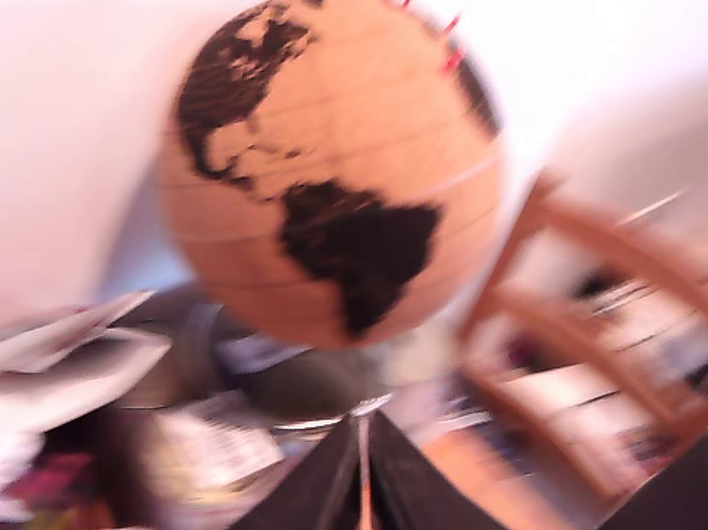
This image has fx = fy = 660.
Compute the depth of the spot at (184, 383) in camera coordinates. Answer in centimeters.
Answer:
About 53.7 centimeters.
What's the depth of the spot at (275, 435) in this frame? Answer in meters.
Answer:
About 0.505 meters.
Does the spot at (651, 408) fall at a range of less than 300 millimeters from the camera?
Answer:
No.
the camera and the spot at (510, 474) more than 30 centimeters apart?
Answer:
Yes.
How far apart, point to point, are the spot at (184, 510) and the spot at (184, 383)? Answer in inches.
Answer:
About 4.4 inches.
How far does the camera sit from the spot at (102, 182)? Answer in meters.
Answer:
About 0.485 meters.
